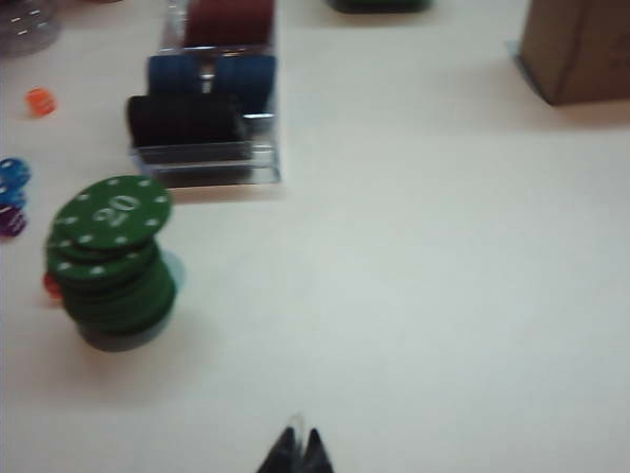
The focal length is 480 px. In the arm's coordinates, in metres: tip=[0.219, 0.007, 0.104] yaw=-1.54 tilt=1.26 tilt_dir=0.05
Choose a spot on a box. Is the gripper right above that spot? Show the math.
Box: at (598, 49)
Where the gripper would land: below the image
Error right in the image ≈ 0.152 m
Error up in the image ≈ 0.246 m
Image right, in the arm's axes = (cos(yaw), sin(yaw)) = (cos(-1.54), sin(-1.54)) = (0.031, -1.000)
Image up, in the arm's axes = (-sin(yaw), cos(yaw)) = (1.000, 0.031)
Move = error right * image right + error up * image up = 0.152 * (0.031, -1.000) + 0.246 * (1.000, 0.031) = (0.251, -0.144) m
Goal = tip + move = (0.219, 0.007) + (0.251, -0.144) = (0.470, -0.137) m
Distance to move = sqrt(0.251^2 + (-0.144)^2) = 0.289 m
Lined up (within 0.02 m)? 0.289 >= 0.02, so no
